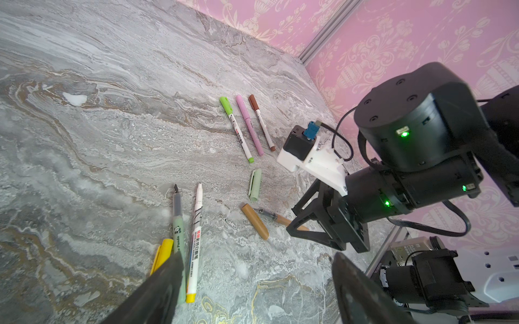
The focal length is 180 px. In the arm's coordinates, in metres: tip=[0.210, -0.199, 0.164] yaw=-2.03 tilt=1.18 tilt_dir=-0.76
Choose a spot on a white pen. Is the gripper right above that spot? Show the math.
White pen: at (197, 219)
Spot straight below the gripper: (173, 282)
Offset right in the image ≈ 0.012 m
Offset up in the image ≈ 0.063 m
Image right, in the arm's axes = (cos(yaw), sin(yaw)) = (cos(-2.03), sin(-2.03)) = (-0.443, -0.896)
Image up, in the arm's axes = (-sin(yaw), cos(yaw)) = (0.896, -0.443)
Move = offset right · image right + offset up · image up = 0.012 · (-0.443, -0.896) + 0.063 · (0.896, -0.443) = (0.051, -0.039) m
Target = tip + move = (0.210, -0.199) + (0.051, -0.039) = (0.261, -0.238) m
Length of the move = √(0.051² + (-0.039)²) = 0.064 m
Lined up (within 0.02 m)? 0.064 ≥ 0.02, so no
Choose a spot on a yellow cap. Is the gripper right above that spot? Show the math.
Yellow cap: at (190, 297)
Spot straight below the gripper: (173, 282)
Offset right in the image ≈ 0.017 m
Offset up in the image ≈ -0.013 m
Image right, in the arm's axes = (cos(yaw), sin(yaw)) = (cos(-2.03), sin(-2.03)) = (-0.443, -0.896)
Image up, in the arm's axes = (-sin(yaw), cos(yaw)) = (0.896, -0.443)
Move = offset right · image right + offset up · image up = 0.017 · (-0.443, -0.896) + (-0.013) · (0.896, -0.443) = (-0.019, -0.009) m
Target = tip + move = (0.210, -0.199) + (-0.019, -0.009) = (0.191, -0.208) m
Length of the move = √((-0.019)² + (-0.009)²) = 0.021 m
Lined up (within 0.02 m)? 0.021 ≥ 0.02, so no
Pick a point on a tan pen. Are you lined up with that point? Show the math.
Tan pen: at (276, 217)
Spot straight below the gripper: (173, 282)
Offset right in the image ≈ 0.144 m
Offset up in the image ≈ 0.089 m
Image right, in the arm's axes = (cos(yaw), sin(yaw)) = (cos(-2.03), sin(-2.03)) = (-0.443, -0.896)
Image up, in the arm's axes = (-sin(yaw), cos(yaw)) = (0.896, -0.443)
Move = offset right · image right + offset up · image up = 0.144 · (-0.443, -0.896) + 0.089 · (0.896, -0.443) = (0.016, -0.168) m
Target = tip + move = (0.210, -0.199) + (0.016, -0.168) = (0.226, -0.367) m
Length of the move = √(0.016² + (-0.168)²) = 0.169 m
Lined up (within 0.02 m)? 0.169 ≥ 0.02, so no
